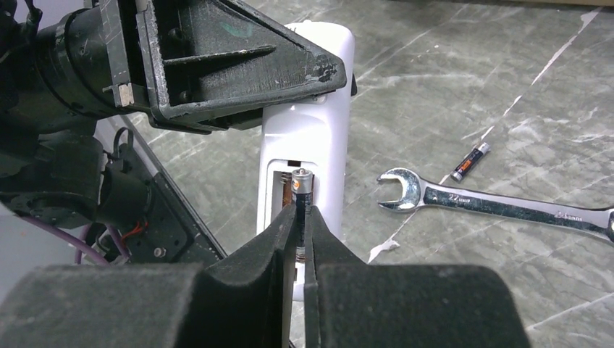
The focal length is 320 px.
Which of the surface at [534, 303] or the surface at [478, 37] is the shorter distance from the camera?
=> the surface at [534, 303]
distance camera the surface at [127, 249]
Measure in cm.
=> 37.8 cm
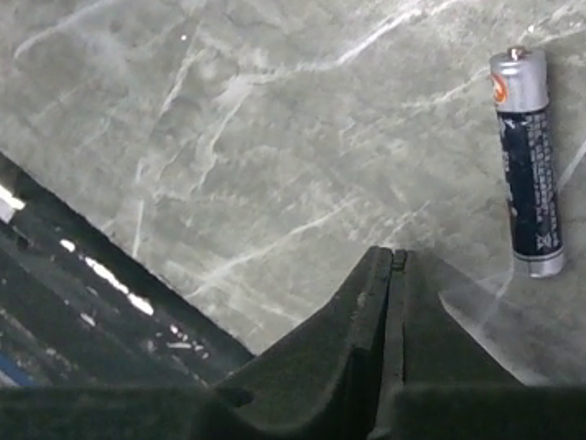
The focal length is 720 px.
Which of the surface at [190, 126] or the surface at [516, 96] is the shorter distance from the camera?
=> the surface at [516, 96]
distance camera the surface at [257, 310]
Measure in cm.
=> 18.5 cm
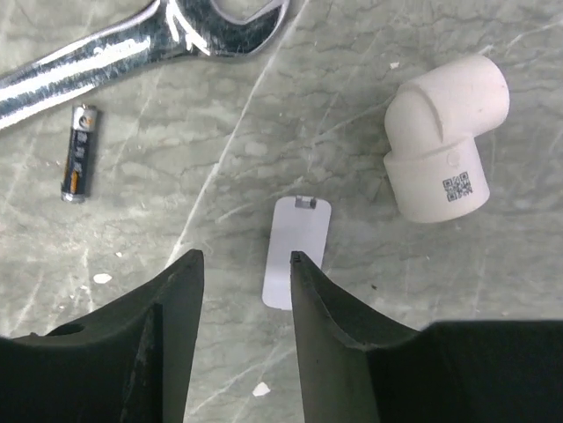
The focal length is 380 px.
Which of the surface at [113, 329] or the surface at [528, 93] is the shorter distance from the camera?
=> the surface at [113, 329]
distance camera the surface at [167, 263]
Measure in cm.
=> 18.6 cm
